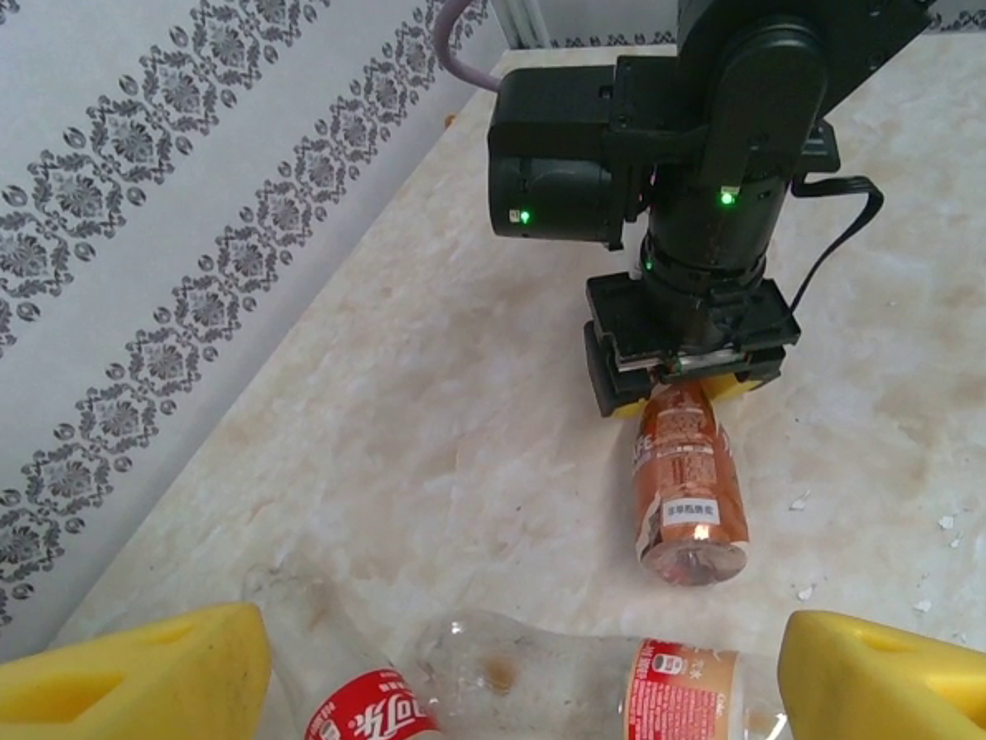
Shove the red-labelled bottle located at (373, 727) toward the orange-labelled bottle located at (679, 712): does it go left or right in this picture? right
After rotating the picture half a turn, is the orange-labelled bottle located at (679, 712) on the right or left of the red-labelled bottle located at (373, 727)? left
